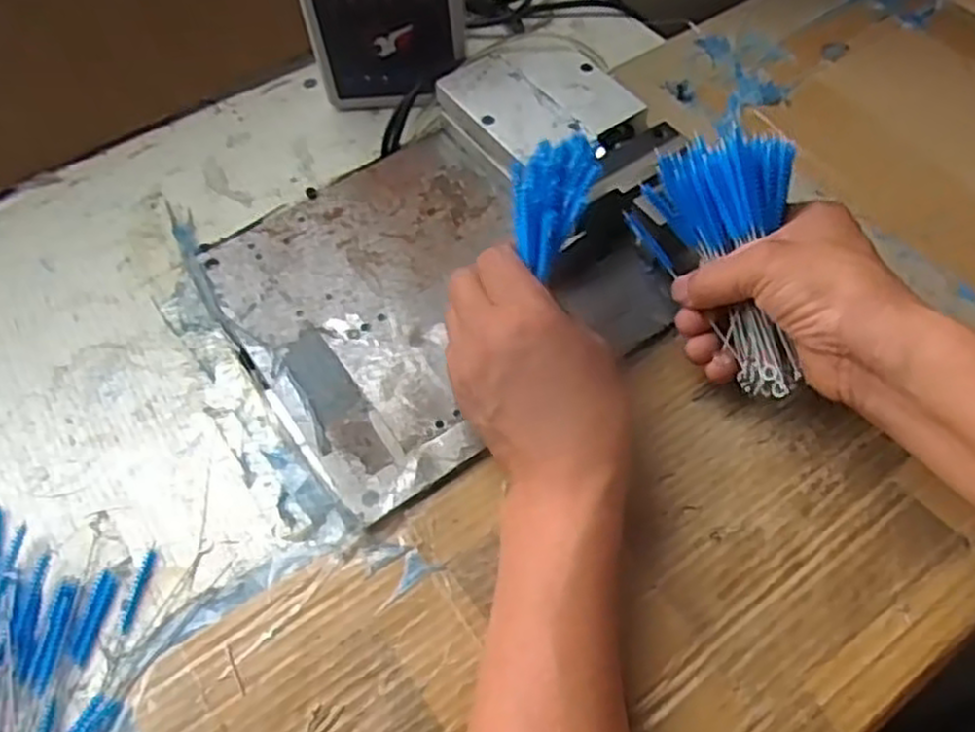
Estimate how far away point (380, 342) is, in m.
0.467
